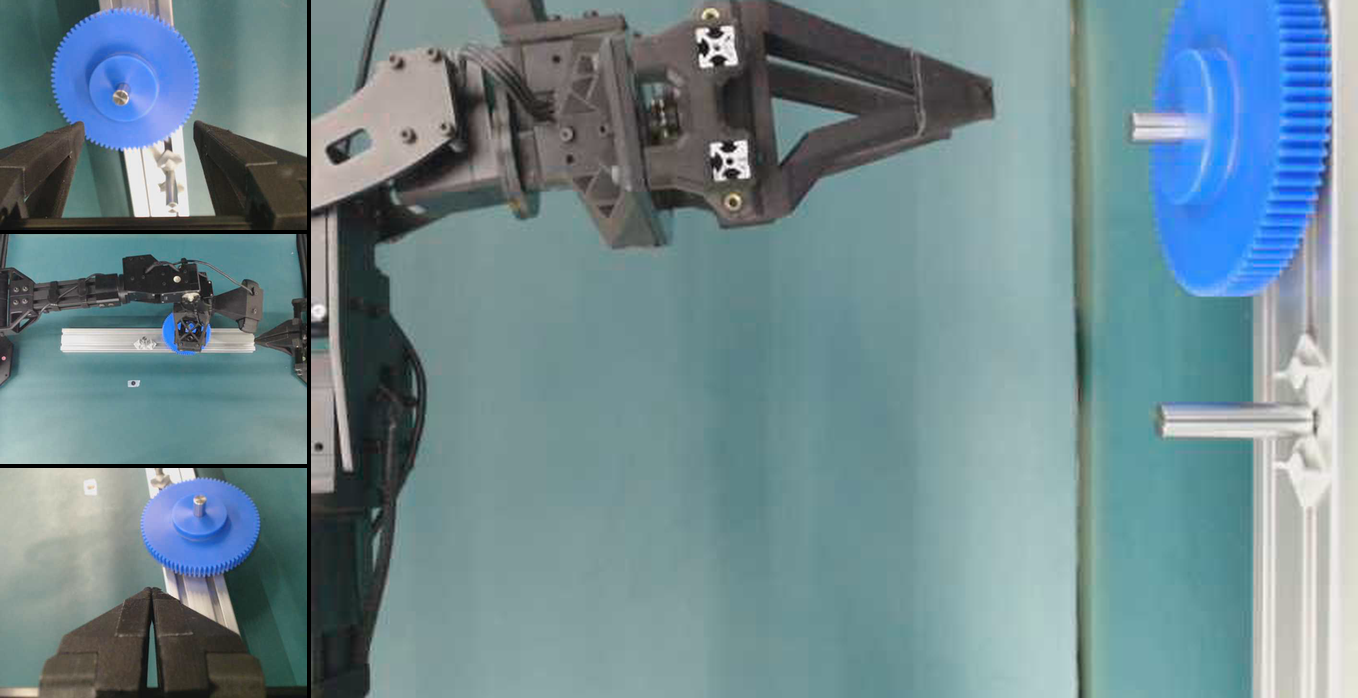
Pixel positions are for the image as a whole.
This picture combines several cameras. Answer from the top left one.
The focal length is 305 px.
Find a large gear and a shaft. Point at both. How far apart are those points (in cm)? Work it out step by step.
Large gear: pixel (125, 79), depth ≈ 23.8 cm
Shaft: pixel (121, 97), depth ≈ 22.7 cm
Offset in the image plane ≈ 1.5 cm
Depth offset = 23.8 - 22.7 = 1.1 cm
Total distance = sqrt(offset in the image plane^2 + depth offset^2) = sqrt(1.5^2 + 1.1^2) = 1.9 cm
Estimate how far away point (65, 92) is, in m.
0.257
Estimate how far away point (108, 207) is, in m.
0.365
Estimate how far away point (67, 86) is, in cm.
25.4
